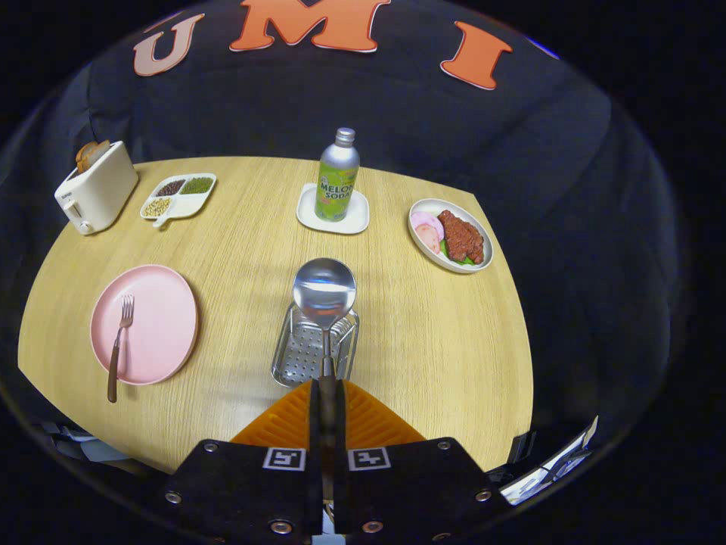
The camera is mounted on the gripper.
What distance is there between the table near [443, 341] and the pink plate near [159, 312]? Answer: 0.441 metres
which is deeper the spot at [325, 319] or the pink plate near [159, 312] Answer: I'd go with the pink plate near [159, 312].
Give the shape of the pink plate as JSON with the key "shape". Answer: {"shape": "round"}
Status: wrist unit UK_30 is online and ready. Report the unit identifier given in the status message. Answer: UK_30
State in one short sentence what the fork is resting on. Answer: The fork is resting on the pink plate.
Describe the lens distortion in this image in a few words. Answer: Strong fisheye distortion, dark corners
what depth is the spot at [218, 114] at Answer: Maybe 0.478 metres.
